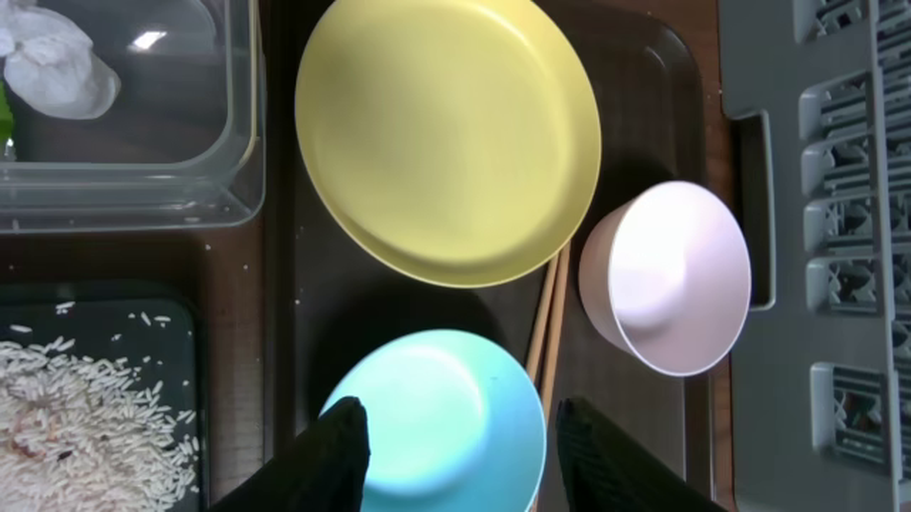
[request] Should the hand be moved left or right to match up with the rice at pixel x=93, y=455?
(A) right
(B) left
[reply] (B)
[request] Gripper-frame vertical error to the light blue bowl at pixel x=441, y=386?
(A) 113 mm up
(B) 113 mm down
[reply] (B)
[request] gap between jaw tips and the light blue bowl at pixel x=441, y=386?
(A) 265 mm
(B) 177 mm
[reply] (B)
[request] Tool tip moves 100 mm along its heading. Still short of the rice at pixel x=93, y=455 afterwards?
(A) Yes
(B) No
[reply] (B)
